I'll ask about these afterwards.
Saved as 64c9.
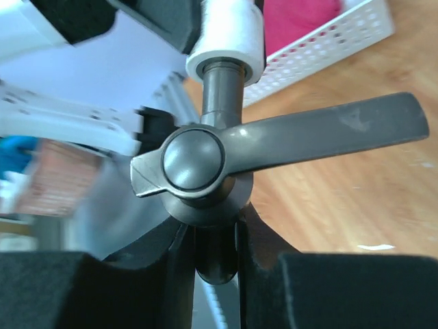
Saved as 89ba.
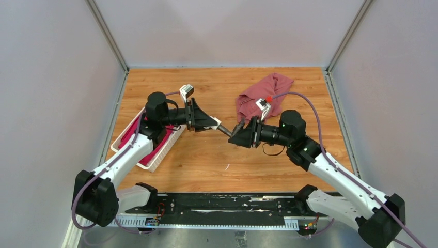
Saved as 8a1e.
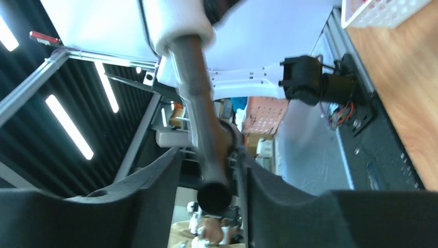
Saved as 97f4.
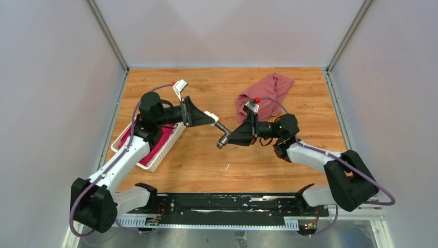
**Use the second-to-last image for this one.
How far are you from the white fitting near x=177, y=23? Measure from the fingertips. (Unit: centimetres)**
8.0 centimeters

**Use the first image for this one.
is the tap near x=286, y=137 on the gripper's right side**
yes

